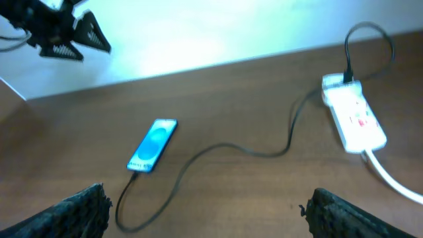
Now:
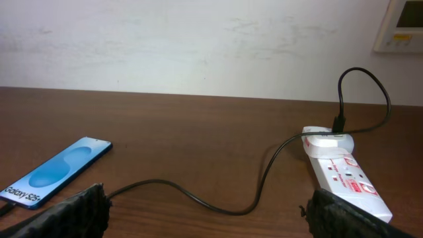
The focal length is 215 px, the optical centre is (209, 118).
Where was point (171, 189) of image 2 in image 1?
[228, 146]
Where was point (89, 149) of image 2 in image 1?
[163, 129]
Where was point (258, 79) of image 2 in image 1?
[278, 36]
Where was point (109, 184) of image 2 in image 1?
[187, 152]
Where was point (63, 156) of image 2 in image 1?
[150, 137]
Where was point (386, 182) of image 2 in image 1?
[392, 112]
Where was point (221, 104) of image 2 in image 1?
[249, 67]
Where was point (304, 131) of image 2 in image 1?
[322, 82]
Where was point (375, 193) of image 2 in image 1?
[376, 124]
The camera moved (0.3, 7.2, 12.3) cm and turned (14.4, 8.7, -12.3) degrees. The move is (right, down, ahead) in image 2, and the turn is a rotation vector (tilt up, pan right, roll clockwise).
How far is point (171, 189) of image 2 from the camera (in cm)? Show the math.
Same point in image 1: (228, 146)
Lens distortion: small
With the camera's turn undone = (228, 146) rotated by (-14.4, -8.7, 12.3) degrees = (183, 204)
Disparity in y = 204 - 189 = 15 px
Pixels from centre = 204 - 118 = 86 px
Depth = (focal length * move down - pixels from centre * move ahead) / disparity = (215 * 7.2 - 86 * 12.3) / 15 = (1548 - 1057.8) / 15 = 490.2 / 15 = 32.7 cm
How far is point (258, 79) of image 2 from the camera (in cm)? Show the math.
Same point in image 1: (278, 36)
Lens distortion: small
With the camera's turn undone = (278, 36) rotated by (-14.4, -8.7, 12.3) degrees = (250, 107)
Disparity in y = 107 - 79 = 28 px
Pixels from centre = 107 - 118 = -11 px
Depth = (focal length * move down - pixels from centre * move ahead) / disparity = (215 * 7.2 - (-11) * 12.3) / 28 = (1548 - (-135.3)) / 28 = 1683.3 / 28 = 60.1 cm
